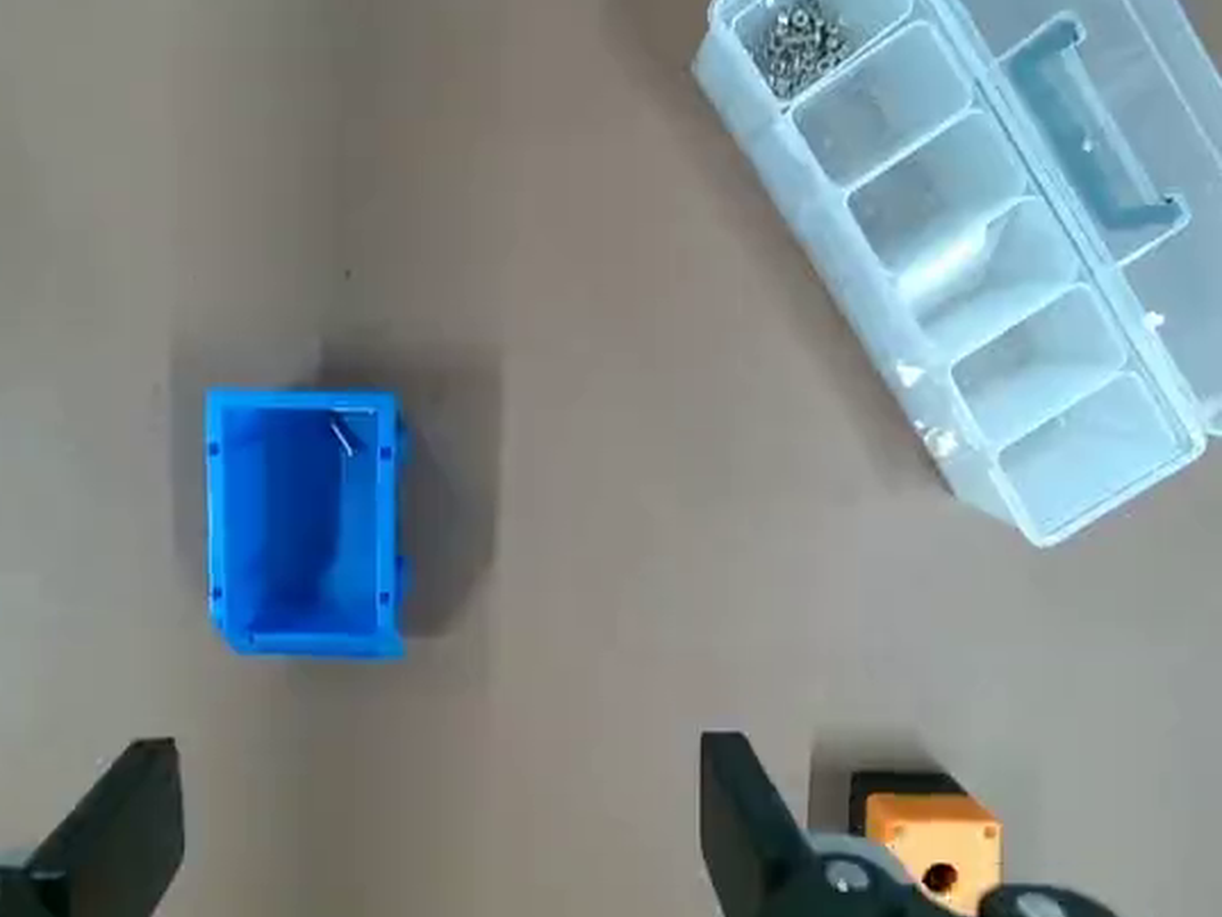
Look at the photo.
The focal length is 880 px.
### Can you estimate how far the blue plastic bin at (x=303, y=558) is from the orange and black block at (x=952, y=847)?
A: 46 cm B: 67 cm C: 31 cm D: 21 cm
A: 46 cm

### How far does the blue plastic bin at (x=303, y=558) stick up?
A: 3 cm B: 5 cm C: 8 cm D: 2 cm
C: 8 cm

